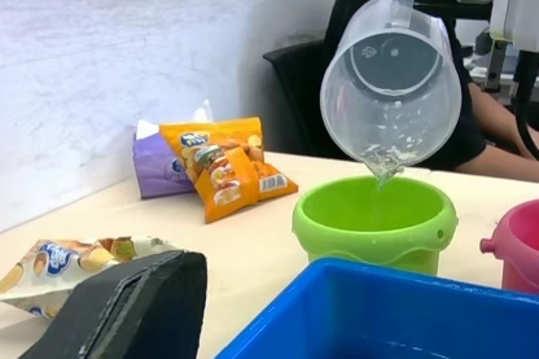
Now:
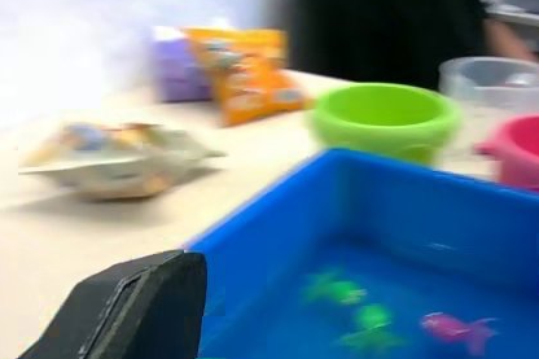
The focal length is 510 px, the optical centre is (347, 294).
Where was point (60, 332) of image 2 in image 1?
on the gripper
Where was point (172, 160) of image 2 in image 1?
hidden
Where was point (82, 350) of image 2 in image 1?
on the gripper
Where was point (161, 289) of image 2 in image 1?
on the gripper
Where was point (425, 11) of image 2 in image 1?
hidden
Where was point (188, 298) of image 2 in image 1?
on the gripper
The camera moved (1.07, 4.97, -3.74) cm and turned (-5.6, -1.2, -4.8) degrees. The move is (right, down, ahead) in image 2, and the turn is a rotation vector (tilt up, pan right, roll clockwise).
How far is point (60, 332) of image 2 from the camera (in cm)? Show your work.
Same point in image 1: it moves with the camera, so can't triangulate
Depth ≈ 6.4 cm
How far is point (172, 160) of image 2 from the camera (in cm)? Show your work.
Same point in image 1: hidden, so can't triangulate
Depth ≈ 44.7 cm
